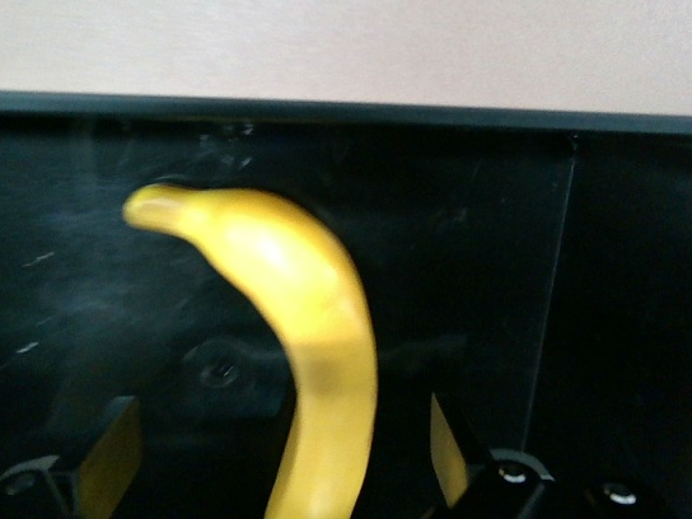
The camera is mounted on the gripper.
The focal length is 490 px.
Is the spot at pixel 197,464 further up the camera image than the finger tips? no
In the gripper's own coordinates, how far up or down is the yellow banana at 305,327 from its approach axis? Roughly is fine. 20 millimetres up
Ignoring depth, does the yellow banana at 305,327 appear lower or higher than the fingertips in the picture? higher
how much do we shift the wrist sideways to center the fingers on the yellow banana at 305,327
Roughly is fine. 5 millimetres right
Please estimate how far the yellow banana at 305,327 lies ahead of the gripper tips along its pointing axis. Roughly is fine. approximately 21 millimetres
